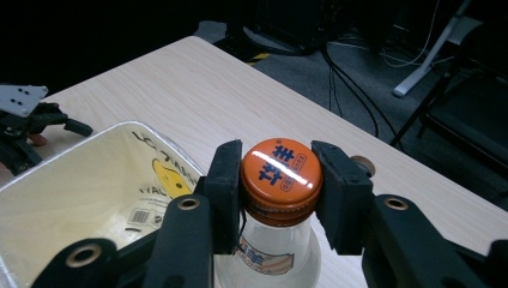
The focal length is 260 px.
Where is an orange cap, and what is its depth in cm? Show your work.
Location: (280, 166)
Opposite edges: (276, 138), (288, 225)
Apparent size = sqrt((288 - 276)^2 + (225 - 138)^2) = 88 px
Actual size ≈ 3.1 cm
Depth = focal length * actual size / apparent size = 260 * 3.1 / 88 = 9.2 cm
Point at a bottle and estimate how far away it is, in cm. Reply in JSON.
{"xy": [276, 258], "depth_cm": 9.7}
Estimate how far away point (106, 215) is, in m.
0.347
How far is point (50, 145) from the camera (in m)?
0.444
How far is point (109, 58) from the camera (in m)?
1.230
